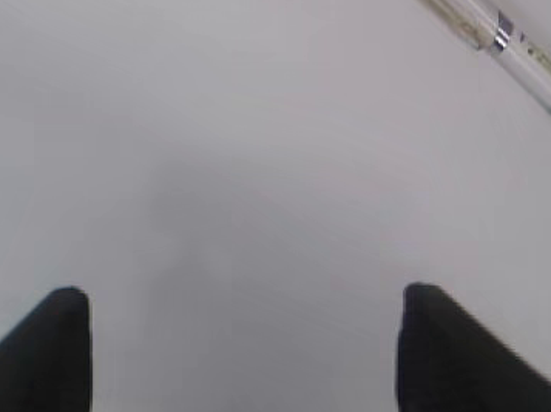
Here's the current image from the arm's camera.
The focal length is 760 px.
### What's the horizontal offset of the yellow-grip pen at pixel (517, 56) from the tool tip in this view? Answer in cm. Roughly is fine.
10 centimetres right

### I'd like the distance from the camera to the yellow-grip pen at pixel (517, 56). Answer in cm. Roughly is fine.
27 centimetres

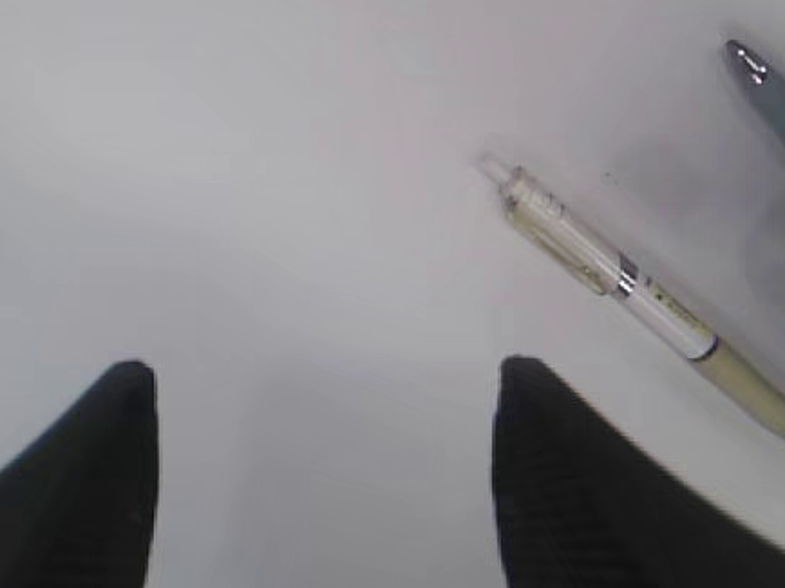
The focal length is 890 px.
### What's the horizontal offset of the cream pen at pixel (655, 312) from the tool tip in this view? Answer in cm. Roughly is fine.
11 centimetres right

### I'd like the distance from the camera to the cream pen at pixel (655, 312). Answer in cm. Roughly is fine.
28 centimetres

